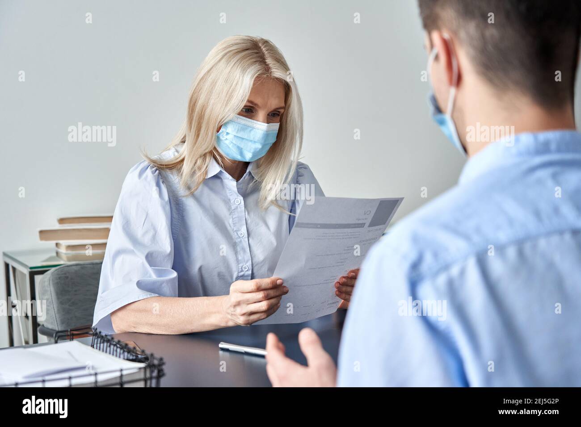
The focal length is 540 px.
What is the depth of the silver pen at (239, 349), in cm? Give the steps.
Edges: (218, 345), (266, 353)
Real size parallel to the image plane ≈ 9.5 cm
Size in the image = √((266 - 218)² + (353 - 345)²) = 49 px
Distance = focal length · real size / size in the image = 540 · 9.5 / 49 = 104.7 cm
